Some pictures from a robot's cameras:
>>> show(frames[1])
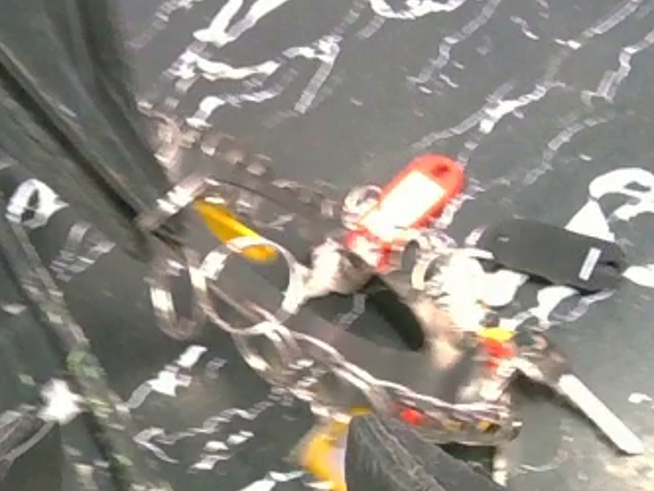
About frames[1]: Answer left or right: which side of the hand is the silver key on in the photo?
Right
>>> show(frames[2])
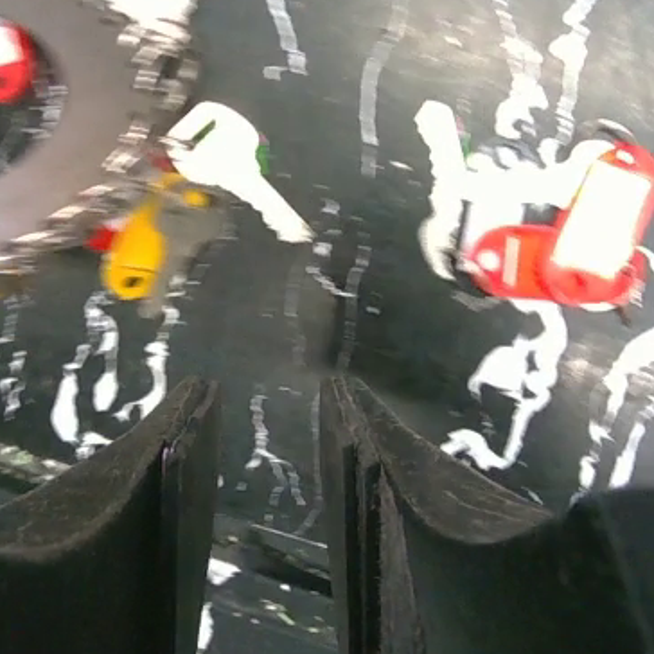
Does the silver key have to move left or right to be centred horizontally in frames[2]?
Right
